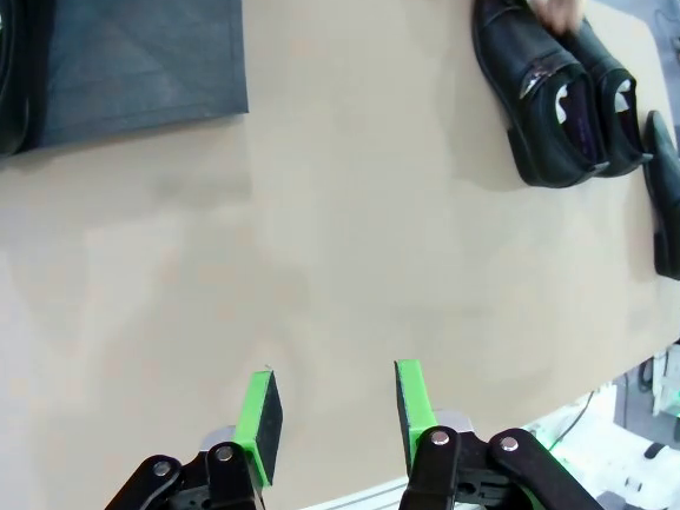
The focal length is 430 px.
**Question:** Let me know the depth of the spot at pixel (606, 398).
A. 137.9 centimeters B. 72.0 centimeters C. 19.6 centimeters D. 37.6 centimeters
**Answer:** B.

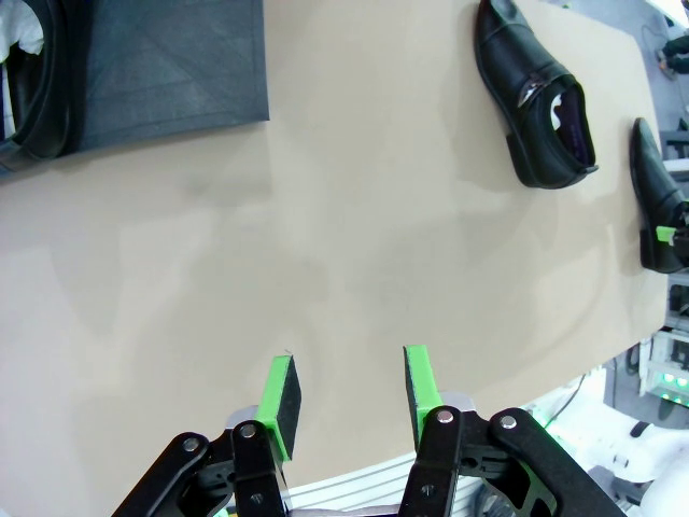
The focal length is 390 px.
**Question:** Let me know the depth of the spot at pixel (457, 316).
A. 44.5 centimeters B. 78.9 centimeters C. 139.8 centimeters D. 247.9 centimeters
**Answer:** A.

